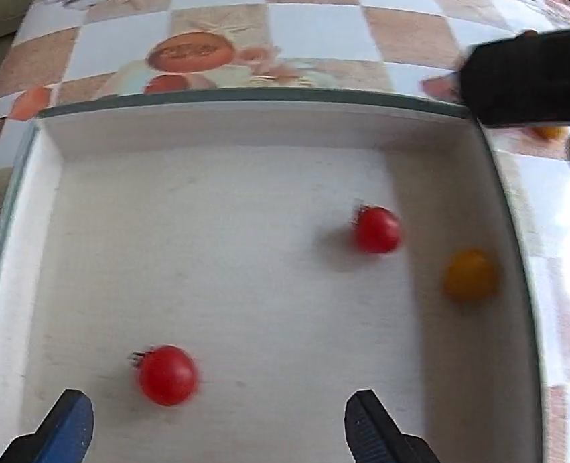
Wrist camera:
Please determine whether the point at (551, 158) is closer to the camera than the point at (194, 274). (yes/no)
Answer: no
Depth to the point at (465, 307), please. Tell me briefly.
Answer: Roughly 0.166 m.
Depth estimate for the point at (353, 167), please. Tell me briefly.
Answer: Looks like 0.194 m.
Looking at this photo, what's the depth of the point at (47, 163)? Tell me briefly.
Answer: Roughly 0.172 m from the viewpoint.
Tell me how far into the scene the point at (92, 160) sits, measured from the camera. Tell me briefly.
Answer: Around 0.190 m.
